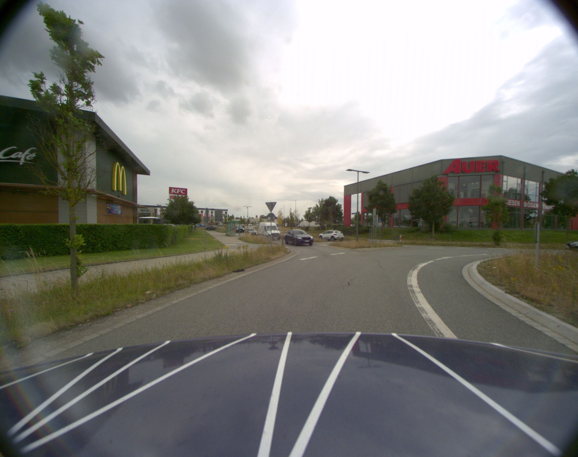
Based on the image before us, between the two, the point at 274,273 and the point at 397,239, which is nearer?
the point at 274,273

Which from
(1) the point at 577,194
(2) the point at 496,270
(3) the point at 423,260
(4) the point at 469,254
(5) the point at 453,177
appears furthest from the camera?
(5) the point at 453,177

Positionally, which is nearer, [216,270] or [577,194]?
[216,270]

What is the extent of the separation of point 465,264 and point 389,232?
26984mm

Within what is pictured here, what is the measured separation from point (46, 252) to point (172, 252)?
5.36 m

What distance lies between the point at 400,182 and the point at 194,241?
119ft

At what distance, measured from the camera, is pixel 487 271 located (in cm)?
685

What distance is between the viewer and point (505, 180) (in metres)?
29.9

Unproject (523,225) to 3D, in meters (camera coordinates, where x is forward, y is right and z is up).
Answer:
(32.23, 37.11, 0.90)

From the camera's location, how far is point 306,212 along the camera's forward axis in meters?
54.3

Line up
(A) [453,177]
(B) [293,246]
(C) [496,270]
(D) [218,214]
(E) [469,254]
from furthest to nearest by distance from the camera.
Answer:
1. (D) [218,214]
2. (A) [453,177]
3. (B) [293,246]
4. (E) [469,254]
5. (C) [496,270]

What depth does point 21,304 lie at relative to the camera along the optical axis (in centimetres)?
393

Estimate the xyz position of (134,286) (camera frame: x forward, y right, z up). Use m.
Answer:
(4.58, -3.50, -1.25)

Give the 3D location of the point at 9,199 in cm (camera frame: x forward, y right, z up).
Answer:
(1364, -1887, 210)

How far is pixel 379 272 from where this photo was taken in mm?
7451

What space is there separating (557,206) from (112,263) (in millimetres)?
41401

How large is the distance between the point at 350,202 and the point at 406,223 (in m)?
14.5

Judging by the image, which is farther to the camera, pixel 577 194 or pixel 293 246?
pixel 577 194

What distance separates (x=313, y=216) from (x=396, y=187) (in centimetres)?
1887

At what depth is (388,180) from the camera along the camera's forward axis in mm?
40413

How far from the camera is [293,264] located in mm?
9497

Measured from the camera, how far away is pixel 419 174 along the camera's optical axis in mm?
34591

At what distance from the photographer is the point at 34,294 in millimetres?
4557
